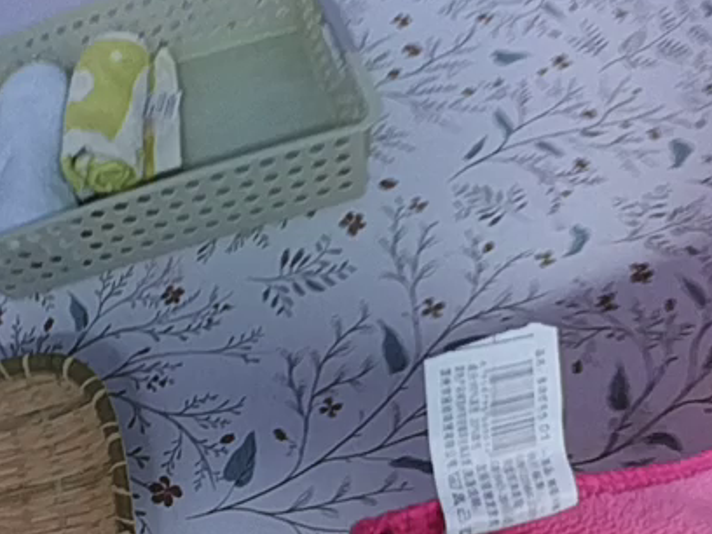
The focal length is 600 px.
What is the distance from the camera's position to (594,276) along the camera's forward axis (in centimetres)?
37.0

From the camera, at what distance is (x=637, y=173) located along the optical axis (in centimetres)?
40.6

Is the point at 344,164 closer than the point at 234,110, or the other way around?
the point at 344,164

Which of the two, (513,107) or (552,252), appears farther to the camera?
(513,107)

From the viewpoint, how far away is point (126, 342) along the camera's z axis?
0.361 m

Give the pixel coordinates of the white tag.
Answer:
(499,431)

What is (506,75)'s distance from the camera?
0.455 metres

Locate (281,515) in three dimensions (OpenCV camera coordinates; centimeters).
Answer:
(-4.1, 13.8, 31.0)

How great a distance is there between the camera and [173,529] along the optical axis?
1.006 feet

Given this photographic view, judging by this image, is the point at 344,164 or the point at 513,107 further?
the point at 513,107

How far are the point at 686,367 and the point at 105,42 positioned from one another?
47.8cm

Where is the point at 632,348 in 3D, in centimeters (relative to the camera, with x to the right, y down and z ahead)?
(17.4, 5.1, 34.5)

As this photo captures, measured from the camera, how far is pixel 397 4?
50.2cm

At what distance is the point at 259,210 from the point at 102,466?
0.184 m

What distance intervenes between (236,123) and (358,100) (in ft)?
0.418

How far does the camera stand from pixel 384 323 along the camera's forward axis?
0.361 metres

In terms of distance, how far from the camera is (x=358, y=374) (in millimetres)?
347

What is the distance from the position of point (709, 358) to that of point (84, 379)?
15.22 inches
